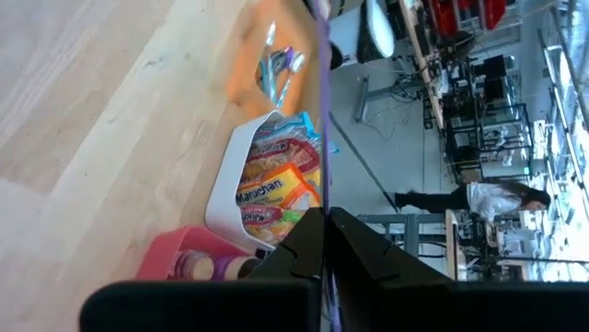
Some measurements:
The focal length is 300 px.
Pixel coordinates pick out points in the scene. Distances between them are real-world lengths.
Question: what is distance between pixel column 28, row 162 and pixel column 277, row 163
Answer: 10.4 inches

Question: Of pixel column 347, row 26 and pixel column 439, row 228, which is a longer way from the camera?
Answer: pixel column 439, row 228

Question: Pixel column 277, row 163 — depth?
Answer: 16.4 inches

Question: What's the additional depth of pixel column 561, row 15 compared with pixel column 28, row 162?
Answer: 161.7 inches

Question: Can you tell how far pixel column 269, row 85 is from the camera?
Answer: 21.8 inches

Question: How long would a straight line from pixel column 439, row 228 to pixel column 58, row 31 be?
Answer: 115.5 inches

Question: Camera distance of pixel column 58, row 31?
Answer: 11.7 inches

